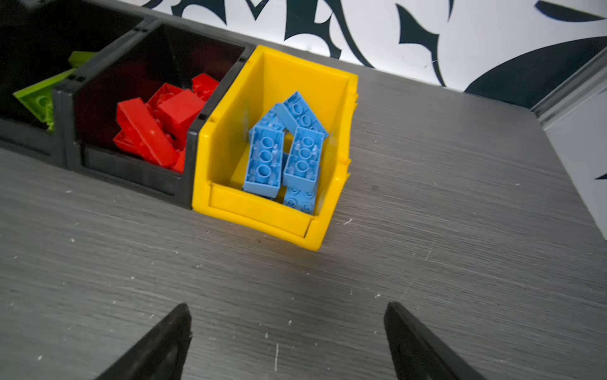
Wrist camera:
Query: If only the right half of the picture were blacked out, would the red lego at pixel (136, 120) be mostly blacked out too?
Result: No.
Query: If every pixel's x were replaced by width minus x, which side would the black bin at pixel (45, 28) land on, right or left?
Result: Right.
